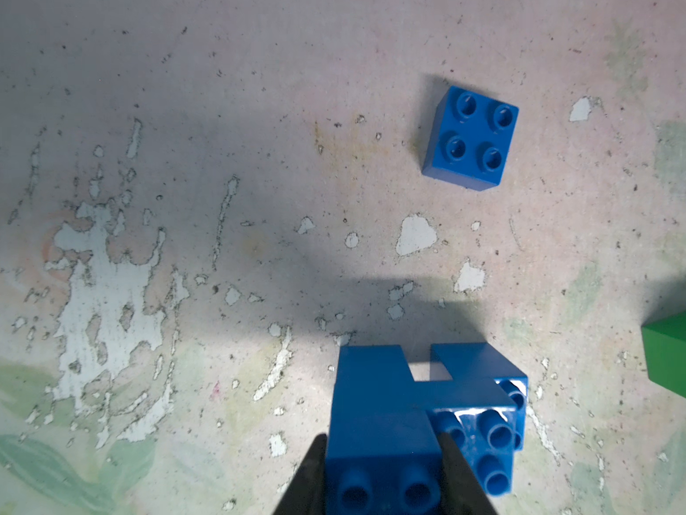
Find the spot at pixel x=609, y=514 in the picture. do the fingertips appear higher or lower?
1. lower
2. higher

2

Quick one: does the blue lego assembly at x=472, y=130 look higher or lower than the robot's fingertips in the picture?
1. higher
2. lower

1

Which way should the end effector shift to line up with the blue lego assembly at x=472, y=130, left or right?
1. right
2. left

1

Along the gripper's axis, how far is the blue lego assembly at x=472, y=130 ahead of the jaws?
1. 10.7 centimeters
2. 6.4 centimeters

2

